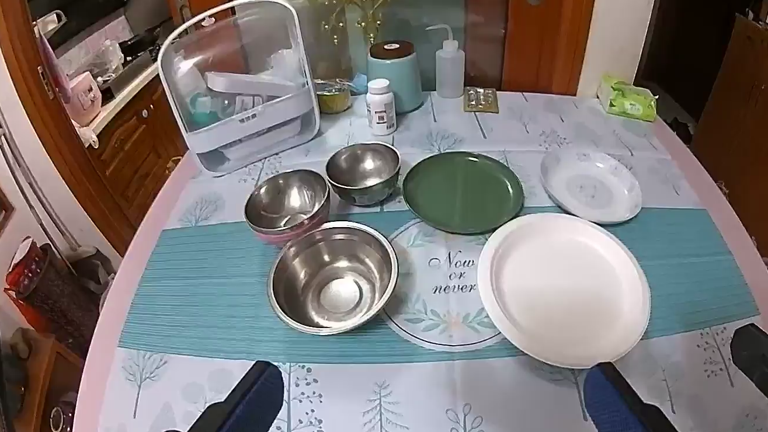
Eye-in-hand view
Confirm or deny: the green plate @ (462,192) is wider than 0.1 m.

Yes.

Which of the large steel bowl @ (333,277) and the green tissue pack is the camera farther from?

The green tissue pack.

